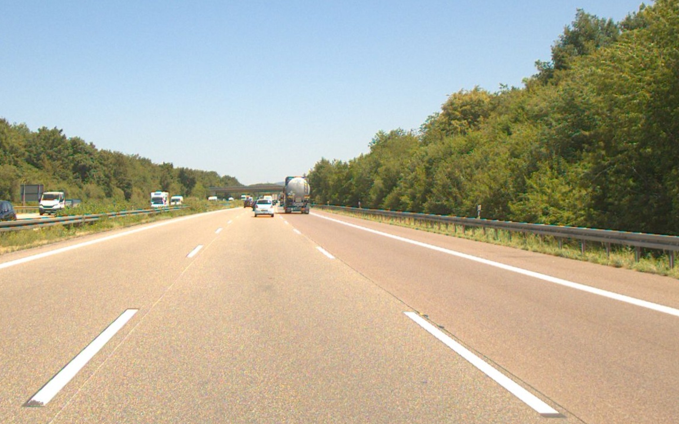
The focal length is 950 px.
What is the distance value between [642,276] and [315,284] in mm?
7145

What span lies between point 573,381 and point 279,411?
2.82 meters

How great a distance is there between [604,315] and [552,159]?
1424 inches

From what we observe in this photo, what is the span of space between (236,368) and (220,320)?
3410mm

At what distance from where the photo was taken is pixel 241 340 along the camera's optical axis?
10.2 metres

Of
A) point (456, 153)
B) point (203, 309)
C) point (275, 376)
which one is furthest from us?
point (456, 153)

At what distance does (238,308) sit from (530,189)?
35.4 m

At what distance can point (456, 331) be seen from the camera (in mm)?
11133

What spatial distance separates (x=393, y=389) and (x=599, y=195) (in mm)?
32157

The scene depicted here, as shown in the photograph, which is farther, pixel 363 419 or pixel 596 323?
pixel 596 323

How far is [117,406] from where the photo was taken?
6.85m

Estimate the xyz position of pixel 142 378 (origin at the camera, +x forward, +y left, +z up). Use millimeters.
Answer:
(8056, 1688, -1357)

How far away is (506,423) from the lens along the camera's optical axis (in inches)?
262

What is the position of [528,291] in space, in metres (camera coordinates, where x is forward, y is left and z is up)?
(16.23, -3.15, -1.27)

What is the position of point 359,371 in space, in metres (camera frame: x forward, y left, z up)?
(8.42, -0.17, -1.33)

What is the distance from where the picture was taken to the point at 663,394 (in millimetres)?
7782

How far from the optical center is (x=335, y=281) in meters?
17.8

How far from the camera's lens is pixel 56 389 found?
7.44 m

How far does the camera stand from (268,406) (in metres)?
7.06

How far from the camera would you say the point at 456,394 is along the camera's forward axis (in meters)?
7.59

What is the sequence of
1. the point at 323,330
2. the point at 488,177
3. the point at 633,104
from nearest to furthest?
the point at 323,330, the point at 633,104, the point at 488,177

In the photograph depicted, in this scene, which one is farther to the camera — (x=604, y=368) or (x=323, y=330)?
(x=323, y=330)

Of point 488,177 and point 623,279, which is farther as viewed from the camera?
point 488,177
